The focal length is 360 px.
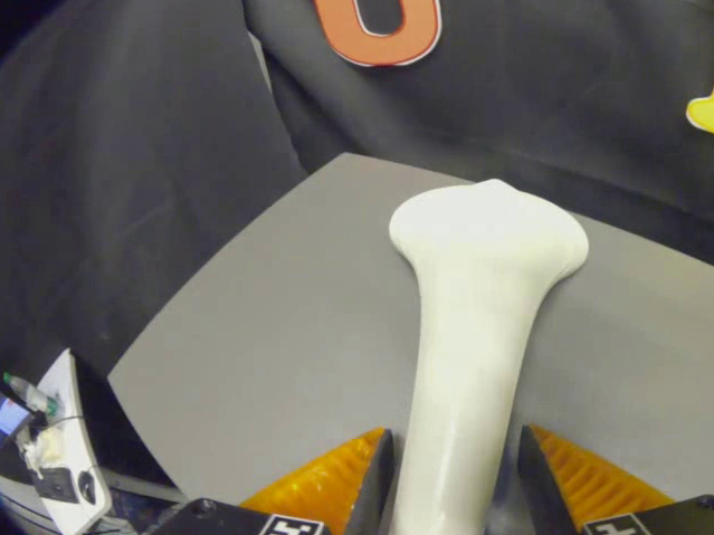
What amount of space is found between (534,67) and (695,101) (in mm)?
198

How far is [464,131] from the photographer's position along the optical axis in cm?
48.1

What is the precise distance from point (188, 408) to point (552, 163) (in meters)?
0.511

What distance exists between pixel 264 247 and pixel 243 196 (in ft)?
2.141

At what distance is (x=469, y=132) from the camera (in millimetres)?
476

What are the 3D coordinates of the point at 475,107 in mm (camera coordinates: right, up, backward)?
(146, 257, -433)

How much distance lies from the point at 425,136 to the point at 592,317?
492mm

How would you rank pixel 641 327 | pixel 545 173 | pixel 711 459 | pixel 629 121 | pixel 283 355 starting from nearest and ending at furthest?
1. pixel 711 459
2. pixel 641 327
3. pixel 283 355
4. pixel 629 121
5. pixel 545 173

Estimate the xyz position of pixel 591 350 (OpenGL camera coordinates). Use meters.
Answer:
(0.085, -0.035, -0.109)

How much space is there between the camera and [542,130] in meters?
0.396

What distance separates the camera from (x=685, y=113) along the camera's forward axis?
0.773 ft

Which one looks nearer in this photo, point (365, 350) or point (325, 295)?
point (365, 350)

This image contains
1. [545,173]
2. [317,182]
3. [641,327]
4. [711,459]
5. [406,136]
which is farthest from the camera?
[406,136]

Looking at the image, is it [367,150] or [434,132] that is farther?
[367,150]

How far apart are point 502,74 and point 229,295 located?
418mm

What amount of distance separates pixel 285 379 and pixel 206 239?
0.768 meters

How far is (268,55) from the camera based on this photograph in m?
0.562

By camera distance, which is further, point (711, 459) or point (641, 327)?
point (641, 327)

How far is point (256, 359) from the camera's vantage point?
0.494 feet

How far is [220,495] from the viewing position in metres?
0.110

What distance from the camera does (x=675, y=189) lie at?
316mm

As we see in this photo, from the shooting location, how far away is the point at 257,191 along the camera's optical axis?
802 millimetres

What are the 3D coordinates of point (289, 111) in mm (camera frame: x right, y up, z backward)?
(-161, 365, -672)
